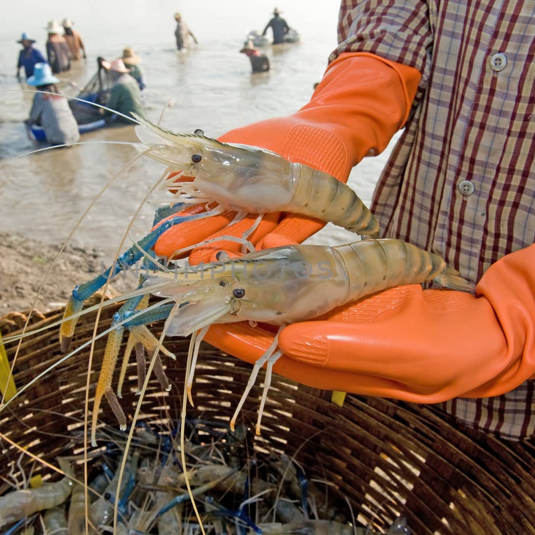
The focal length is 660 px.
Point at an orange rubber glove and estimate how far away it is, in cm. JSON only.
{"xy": [313, 144], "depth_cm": 57.6}
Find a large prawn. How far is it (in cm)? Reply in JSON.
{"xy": [293, 288], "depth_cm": 47.3}
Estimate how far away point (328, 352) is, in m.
0.430
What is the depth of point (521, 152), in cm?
50.9
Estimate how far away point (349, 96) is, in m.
0.588
